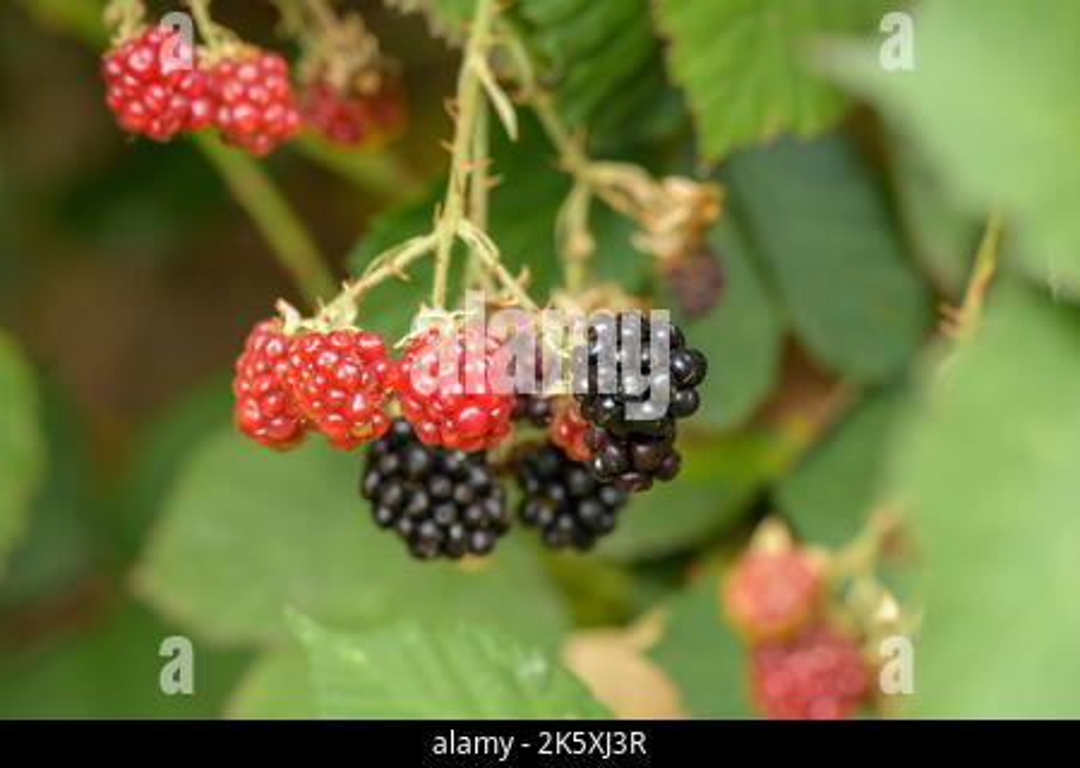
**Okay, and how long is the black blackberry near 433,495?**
1.9 cm

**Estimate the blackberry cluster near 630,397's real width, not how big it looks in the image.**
1.4 cm

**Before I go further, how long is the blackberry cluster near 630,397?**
1.9 cm

